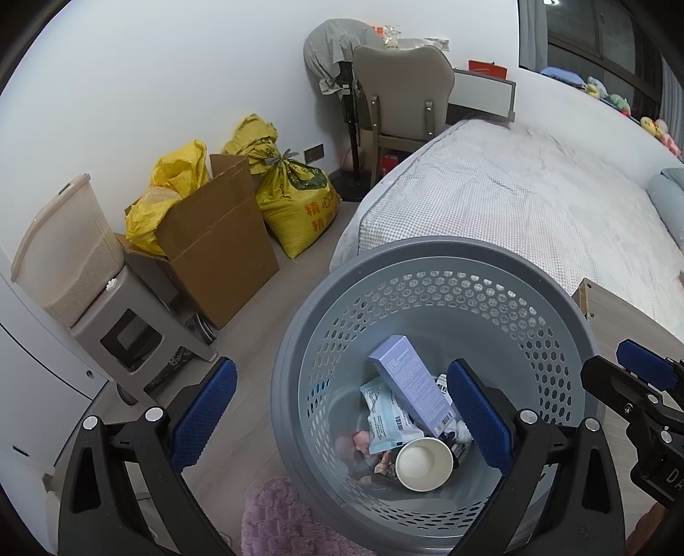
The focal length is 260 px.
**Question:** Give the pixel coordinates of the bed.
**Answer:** (x=513, y=193)

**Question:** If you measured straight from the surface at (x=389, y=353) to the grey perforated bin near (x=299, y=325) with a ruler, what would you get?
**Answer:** The distance of the surface at (x=389, y=353) from the grey perforated bin near (x=299, y=325) is about 0.131 m.

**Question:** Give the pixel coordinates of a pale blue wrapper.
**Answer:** (x=387, y=413)

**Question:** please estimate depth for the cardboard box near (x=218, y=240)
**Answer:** The image puts the cardboard box near (x=218, y=240) at a depth of 0.790 m.

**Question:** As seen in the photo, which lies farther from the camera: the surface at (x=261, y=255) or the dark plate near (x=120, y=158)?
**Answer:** I'd need a view that shows the dark plate, and this one doesn't.

